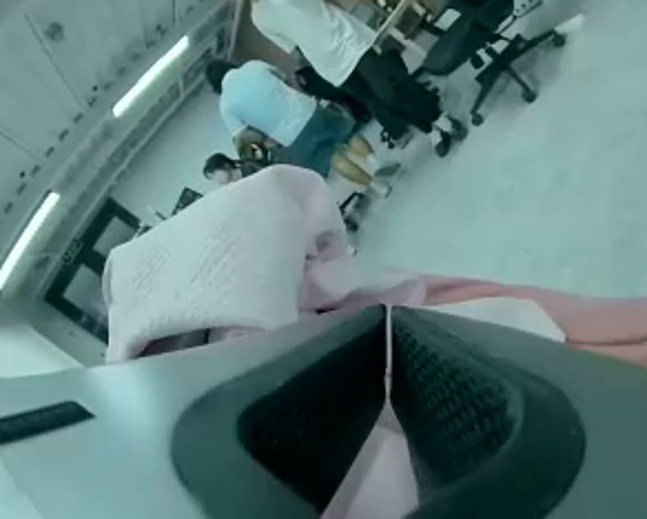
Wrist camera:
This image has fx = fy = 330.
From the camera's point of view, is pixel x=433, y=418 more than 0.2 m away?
no

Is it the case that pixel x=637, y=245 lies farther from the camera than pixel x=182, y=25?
no

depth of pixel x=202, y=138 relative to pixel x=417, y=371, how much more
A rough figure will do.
around 4.08 m

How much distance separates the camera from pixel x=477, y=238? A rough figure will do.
around 1.29 m

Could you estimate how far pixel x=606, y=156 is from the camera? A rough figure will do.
around 0.80 m

